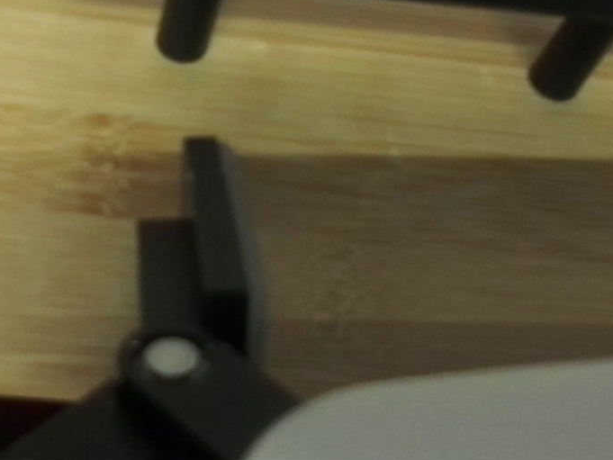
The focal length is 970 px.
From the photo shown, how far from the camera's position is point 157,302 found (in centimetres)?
12.1

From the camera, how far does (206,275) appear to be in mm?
115

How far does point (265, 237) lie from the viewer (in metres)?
0.157

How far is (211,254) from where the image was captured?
119 mm

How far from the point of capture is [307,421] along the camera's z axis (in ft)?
0.272

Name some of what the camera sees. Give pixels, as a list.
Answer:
- large drawer (84, 81)
